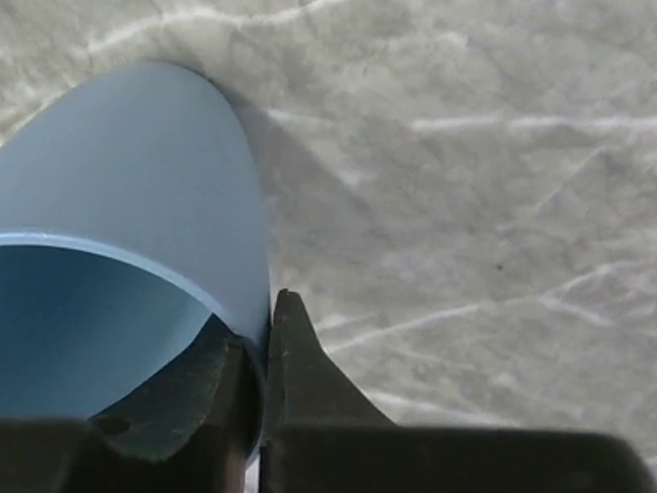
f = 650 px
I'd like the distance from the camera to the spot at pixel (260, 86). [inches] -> 8 in
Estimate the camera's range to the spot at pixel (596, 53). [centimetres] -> 18 cm
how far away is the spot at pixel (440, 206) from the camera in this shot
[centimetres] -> 22 cm
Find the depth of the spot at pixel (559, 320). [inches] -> 10 in
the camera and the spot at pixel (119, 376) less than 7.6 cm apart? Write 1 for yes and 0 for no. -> 0
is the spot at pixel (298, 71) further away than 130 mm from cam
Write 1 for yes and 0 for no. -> 1
